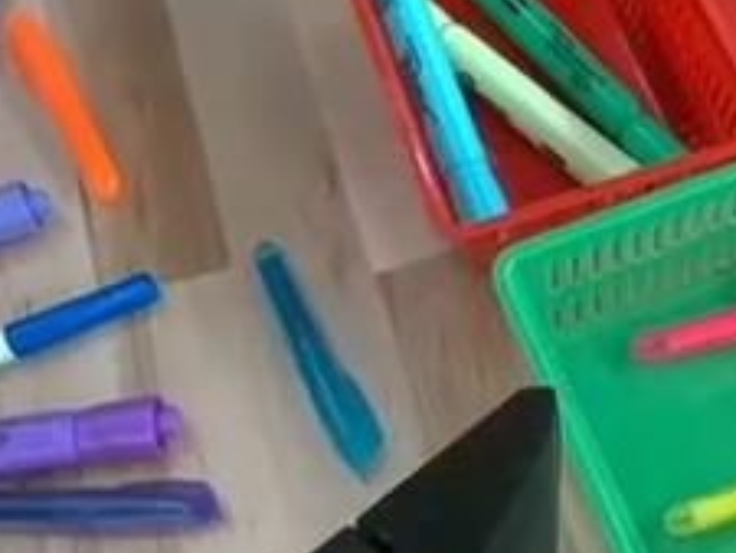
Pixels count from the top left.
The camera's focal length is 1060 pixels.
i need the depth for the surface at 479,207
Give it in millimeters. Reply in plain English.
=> The surface at 479,207 sits 354 millimeters from the camera.
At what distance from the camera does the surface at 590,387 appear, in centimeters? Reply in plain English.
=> The surface at 590,387 lies at roughly 34.4 centimeters from the camera.
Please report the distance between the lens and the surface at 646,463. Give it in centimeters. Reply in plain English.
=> The range from the camera to the surface at 646,463 is 33.1 centimeters.
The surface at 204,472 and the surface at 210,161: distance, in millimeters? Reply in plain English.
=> A straight line from the surface at 204,472 to the surface at 210,161 would be 114 millimeters long.
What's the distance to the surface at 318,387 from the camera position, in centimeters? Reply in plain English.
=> In camera coordinates, the surface at 318,387 has a depth of 35.4 centimeters.
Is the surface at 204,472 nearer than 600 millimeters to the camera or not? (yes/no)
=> Yes
